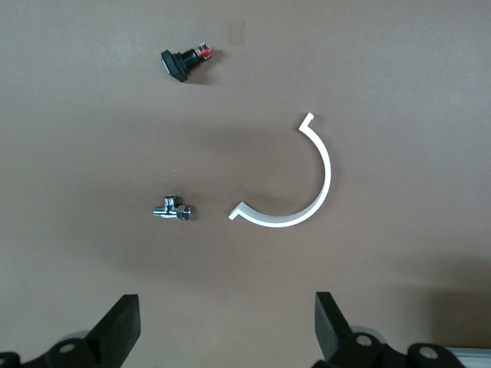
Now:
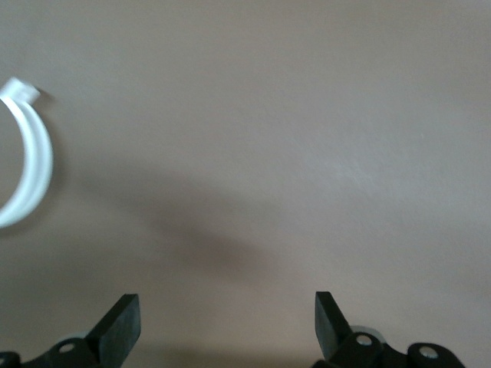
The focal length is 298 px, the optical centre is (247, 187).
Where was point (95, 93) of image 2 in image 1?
[357, 107]
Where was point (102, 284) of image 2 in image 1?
[379, 247]
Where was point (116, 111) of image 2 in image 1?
[377, 117]
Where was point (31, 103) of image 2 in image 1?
[309, 126]
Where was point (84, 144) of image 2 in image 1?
[353, 148]
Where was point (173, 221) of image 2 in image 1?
[434, 194]
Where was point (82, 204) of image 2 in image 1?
[357, 192]
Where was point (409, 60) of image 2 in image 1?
out of view
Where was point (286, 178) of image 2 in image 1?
out of view
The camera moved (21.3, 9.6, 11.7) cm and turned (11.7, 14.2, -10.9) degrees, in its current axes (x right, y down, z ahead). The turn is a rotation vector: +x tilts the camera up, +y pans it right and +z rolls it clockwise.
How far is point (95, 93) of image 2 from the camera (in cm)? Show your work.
Same point in image 1: (357, 107)
Lens distortion: small
With the camera's turn undone = (357, 107) rotated by (-11.7, -14.2, 10.9) degrees = (283, 186)
Shift in x = 283 - 95 = 188 px
Pixels from centre = 283 - 247 = 36 px
Depth = (focal length × move right - pixels from centre × move ahead) / shift = (298 × 21.3 - 36 × 11.7) / 188 = (6347.4 - 421.2) / 188 = 5926.2 / 188 = 31.5 cm
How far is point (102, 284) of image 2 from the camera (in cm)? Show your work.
Same point in image 1: (379, 247)
Lens distortion: small
With the camera's turn undone = (379, 247) rotated by (-11.7, -14.2, 10.9) degrees = (285, 325)
Shift in x = 285 - 102 = 183 px
Pixels from centre = 285 - 247 = 38 px
Depth = (focal length × move right - pixels from centre × move ahead) / shift = (298 × 21.3 - 38 × 11.7) / 183 = (6347.4 - 444.6) / 183 = 5902.8 / 183 = 32.3 cm
